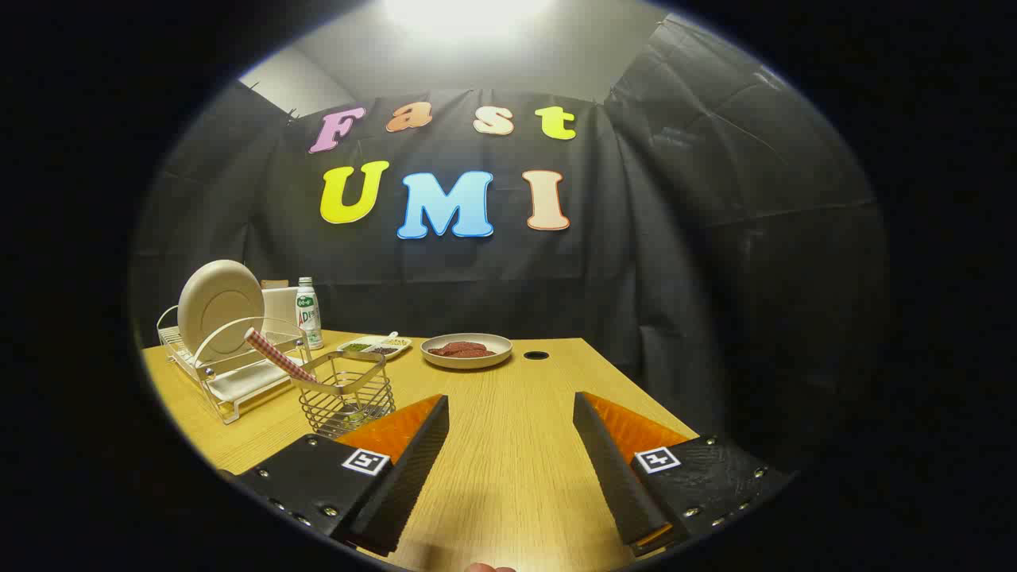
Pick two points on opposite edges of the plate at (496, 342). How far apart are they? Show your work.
True size ≈ 19.1 cm
Edges: (422, 351), (511, 351)
Size in the image = 511 − 422 = 89 px
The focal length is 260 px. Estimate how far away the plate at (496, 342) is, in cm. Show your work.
Depth = focal length × true size / size in the image = 260 × 19.1 / 89 = 55.8 cm
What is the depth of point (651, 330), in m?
0.777
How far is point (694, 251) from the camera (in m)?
0.604
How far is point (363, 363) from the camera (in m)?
0.446
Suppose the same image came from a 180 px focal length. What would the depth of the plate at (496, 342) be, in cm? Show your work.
Depth = focal length × true size / size in the image = 180 × 19.1 / 89 = 38.6 cm
